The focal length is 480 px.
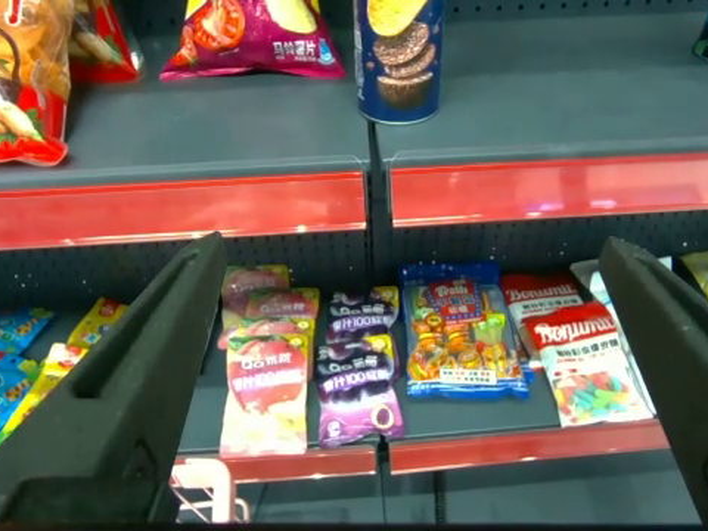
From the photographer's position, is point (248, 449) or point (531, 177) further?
point (248, 449)

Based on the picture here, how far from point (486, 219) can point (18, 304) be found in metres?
0.822

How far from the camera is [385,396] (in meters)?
0.628

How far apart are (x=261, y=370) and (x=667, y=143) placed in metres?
0.528

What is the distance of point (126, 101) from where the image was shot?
427 millimetres

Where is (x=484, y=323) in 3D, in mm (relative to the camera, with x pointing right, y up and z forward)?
(193, -85, 681)

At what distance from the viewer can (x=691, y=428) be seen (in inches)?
3.43

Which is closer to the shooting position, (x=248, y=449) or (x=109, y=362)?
(x=109, y=362)

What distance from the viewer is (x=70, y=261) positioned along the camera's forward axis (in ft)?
2.506

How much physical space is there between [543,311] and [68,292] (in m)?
0.758

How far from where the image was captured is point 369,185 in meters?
0.330

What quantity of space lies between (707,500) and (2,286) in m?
0.946

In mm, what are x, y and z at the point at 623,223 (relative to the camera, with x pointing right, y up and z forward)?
(442, 68, 750)

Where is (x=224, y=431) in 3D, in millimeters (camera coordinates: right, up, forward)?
(-163, -215, 622)

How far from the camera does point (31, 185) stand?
0.333 metres

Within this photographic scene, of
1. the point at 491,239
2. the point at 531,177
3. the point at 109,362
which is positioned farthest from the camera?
the point at 491,239

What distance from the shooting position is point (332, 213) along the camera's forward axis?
326 millimetres

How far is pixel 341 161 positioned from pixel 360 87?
8.4cm

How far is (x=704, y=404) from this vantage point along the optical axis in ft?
0.272

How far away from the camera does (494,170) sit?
1.034 ft

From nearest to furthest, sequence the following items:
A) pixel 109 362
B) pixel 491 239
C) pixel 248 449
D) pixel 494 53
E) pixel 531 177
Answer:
pixel 109 362
pixel 531 177
pixel 494 53
pixel 248 449
pixel 491 239

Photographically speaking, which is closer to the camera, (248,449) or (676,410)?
(676,410)

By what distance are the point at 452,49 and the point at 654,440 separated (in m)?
0.561
